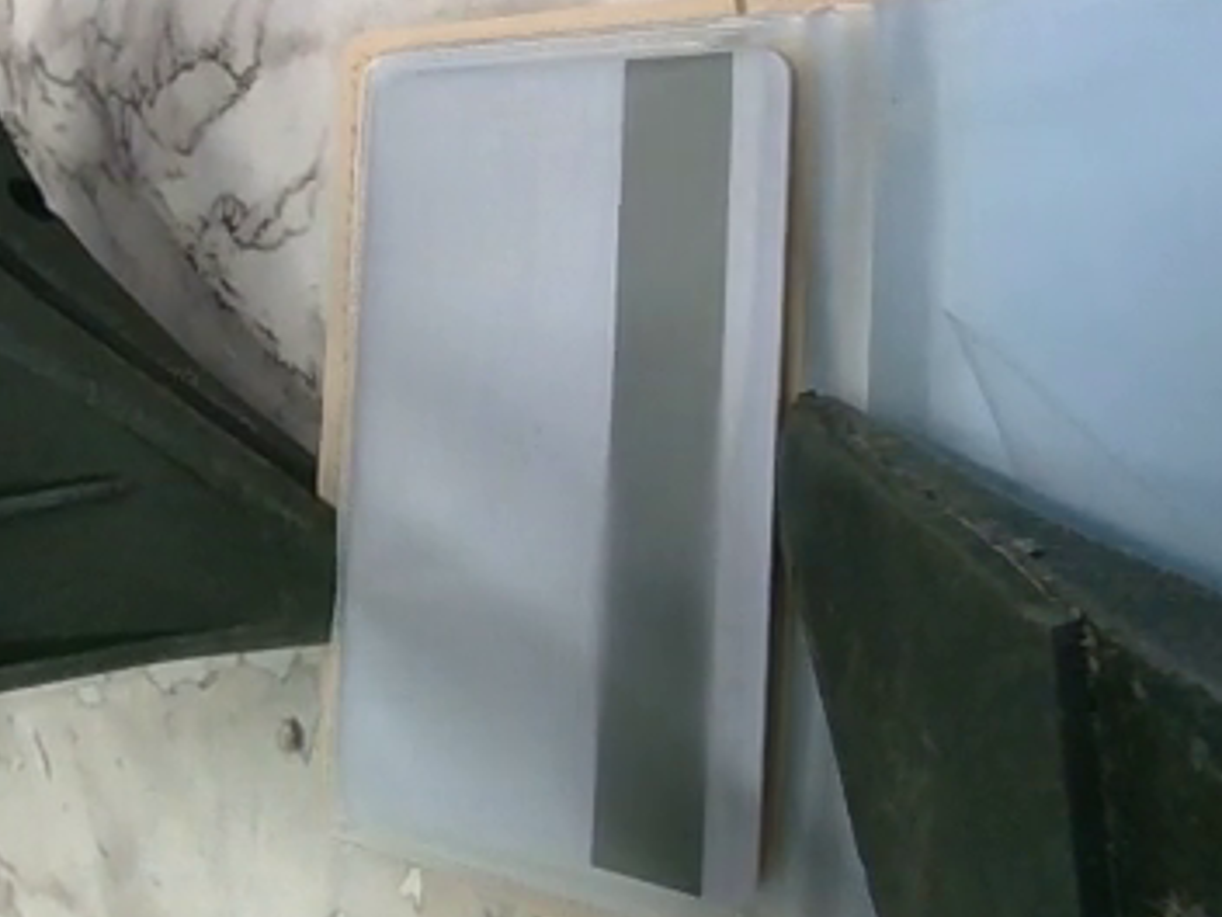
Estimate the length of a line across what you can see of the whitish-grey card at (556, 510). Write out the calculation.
Actual size ≈ 9.4 cm
Endpoints: (542, 892), (575, 35)
Size in pixels = sqrt((575 - 542)^2 + (892 - 35)^2) = 858 px
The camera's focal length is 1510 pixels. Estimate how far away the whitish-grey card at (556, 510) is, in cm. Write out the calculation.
Distance from the camera = focal length * actual size / size in pixels = 1510 * 9.4 / 858 = 16.5 cm
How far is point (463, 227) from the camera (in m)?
0.176
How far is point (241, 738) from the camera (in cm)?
22.5
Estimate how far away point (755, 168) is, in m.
0.152
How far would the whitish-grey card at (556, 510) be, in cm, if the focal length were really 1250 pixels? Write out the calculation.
Distance from the camera = focal length * actual size / size in pixels = 1250 * 9.4 / 858 = 13.7 cm
